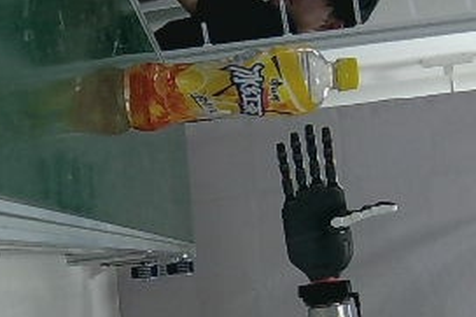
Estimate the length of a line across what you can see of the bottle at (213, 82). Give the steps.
Physical size ~ 5.5 cm
Endpoints: (211, 60), (217, 115)
Apparent size = sqrt((217 - 211)**2 + (115 - 60)**2) = 55 px
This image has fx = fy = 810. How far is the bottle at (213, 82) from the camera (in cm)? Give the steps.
Distance from the camera = focal length * physical size / apparent size = 810 * 5.5 / 55 = 81.0 cm
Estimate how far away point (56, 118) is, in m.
0.478
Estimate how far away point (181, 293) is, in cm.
172.7
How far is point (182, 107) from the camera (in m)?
0.799
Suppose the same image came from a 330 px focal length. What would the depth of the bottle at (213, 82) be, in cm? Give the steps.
Distance from the camera = focal length * physical size / apparent size = 330 * 5.5 / 55 = 33.0 cm
